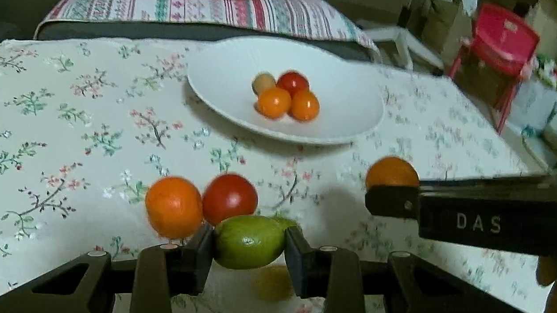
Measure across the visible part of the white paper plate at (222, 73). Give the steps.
Real size: about 21.0 cm
Edges: (188, 65), (383, 114)
Size in pixels = sqrt((383 - 188)^2 + (114 - 65)^2) = 201 px
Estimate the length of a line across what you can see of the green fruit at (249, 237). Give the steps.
Real size: about 2.4 cm
Edges: (249, 215), (249, 268)
Size in pixels = 268 - 215 = 53 px
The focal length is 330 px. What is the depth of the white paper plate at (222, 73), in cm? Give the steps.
Distance from the camera = focal length * real size / size in pixels = 330 * 21.0 / 201 = 34.5 cm
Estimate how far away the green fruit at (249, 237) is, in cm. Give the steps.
Distance from the camera = focal length * real size / size in pixels = 330 * 2.4 / 53 = 14.9 cm
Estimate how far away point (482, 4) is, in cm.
104.6
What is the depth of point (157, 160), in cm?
27.6
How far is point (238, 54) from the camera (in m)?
0.391
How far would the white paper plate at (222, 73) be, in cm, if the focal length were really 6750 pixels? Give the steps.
Distance from the camera = focal length * real size / size in pixels = 6750 * 21.0 / 201 = 705.2 cm
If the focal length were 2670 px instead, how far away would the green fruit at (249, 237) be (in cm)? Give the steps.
Distance from the camera = focal length * real size / size in pixels = 2670 * 2.4 / 53 = 120.9 cm
